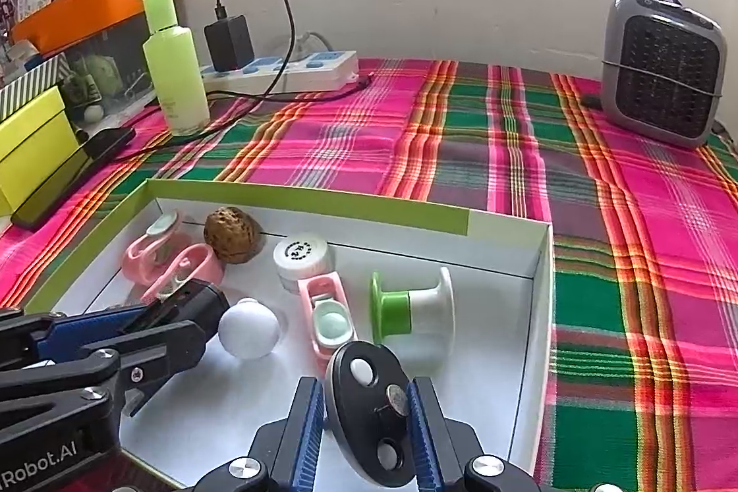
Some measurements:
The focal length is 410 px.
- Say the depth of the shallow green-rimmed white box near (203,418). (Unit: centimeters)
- It's about 15.6 centimeters away.
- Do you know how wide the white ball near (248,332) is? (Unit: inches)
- Somewhere near 1.0 inches.
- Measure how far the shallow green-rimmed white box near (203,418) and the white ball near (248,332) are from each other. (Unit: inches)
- Roughly 1.6 inches.
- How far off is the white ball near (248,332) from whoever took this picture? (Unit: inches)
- The camera is 6.4 inches from the white ball near (248,332).
